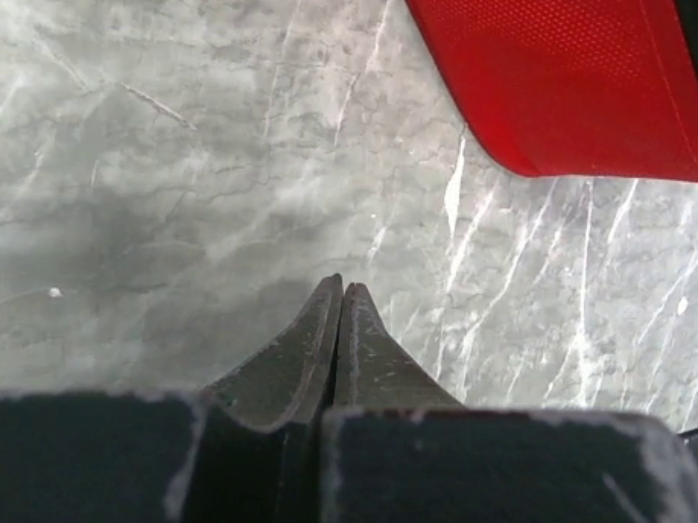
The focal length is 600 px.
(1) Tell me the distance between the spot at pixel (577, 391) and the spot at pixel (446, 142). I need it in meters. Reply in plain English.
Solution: Measured point to point, the spot at pixel (577, 391) and the spot at pixel (446, 142) are 0.137 meters apart.
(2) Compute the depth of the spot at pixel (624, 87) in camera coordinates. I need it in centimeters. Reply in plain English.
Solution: From where the picture was taken, the spot at pixel (624, 87) is about 14.5 centimeters away.
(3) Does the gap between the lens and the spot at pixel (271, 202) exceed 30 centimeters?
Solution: No
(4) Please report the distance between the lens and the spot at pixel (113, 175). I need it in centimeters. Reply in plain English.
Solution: The spot at pixel (113, 175) lies at roughly 14.5 centimeters from the camera.
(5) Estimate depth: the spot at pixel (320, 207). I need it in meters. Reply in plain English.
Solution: Relative to the camera, the spot at pixel (320, 207) sits at a depth of 0.178 meters.
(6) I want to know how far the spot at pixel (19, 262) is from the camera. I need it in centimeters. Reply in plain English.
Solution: The distance between the lens and the spot at pixel (19, 262) is 13.8 centimeters.
